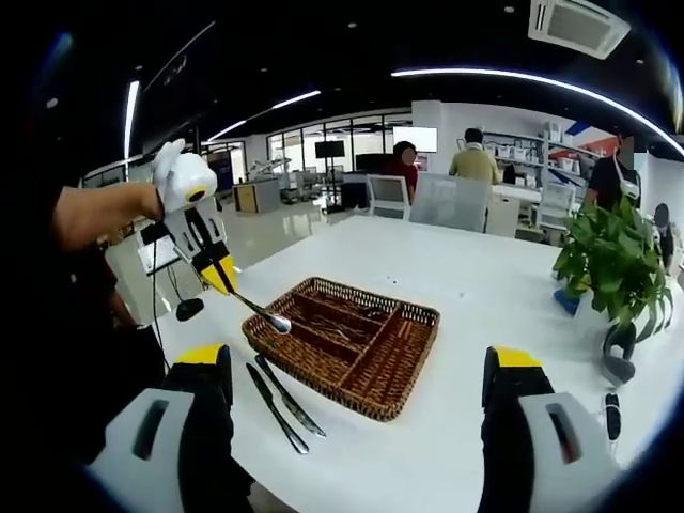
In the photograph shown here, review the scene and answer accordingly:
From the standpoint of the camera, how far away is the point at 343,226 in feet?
3.94

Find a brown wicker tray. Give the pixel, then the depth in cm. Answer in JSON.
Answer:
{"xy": [412, 353], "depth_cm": 40.2}

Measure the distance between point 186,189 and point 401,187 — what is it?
212.5cm

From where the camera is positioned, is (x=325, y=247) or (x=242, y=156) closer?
(x=325, y=247)

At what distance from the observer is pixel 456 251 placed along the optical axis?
0.88m

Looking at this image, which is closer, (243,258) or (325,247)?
(325,247)

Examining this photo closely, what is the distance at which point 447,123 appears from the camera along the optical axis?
410.6 cm

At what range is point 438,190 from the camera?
49.77 inches

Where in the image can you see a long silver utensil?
(267, 315)

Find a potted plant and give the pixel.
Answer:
(615, 263)

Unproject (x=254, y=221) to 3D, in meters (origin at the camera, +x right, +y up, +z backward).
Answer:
(-2.158, 0.626, -4.564)

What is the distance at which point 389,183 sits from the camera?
2.22 metres

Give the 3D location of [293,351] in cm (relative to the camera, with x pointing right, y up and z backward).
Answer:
(-12.4, -20.7, -41.9)

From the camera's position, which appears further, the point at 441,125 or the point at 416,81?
the point at 441,125

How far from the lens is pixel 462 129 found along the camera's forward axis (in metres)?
3.98

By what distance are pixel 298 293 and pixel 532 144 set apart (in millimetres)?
5354

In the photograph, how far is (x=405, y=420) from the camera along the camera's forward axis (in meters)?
0.27

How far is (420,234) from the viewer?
3.508 feet

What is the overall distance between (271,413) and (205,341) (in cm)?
27.3

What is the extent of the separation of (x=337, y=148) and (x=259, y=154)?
2.86 meters
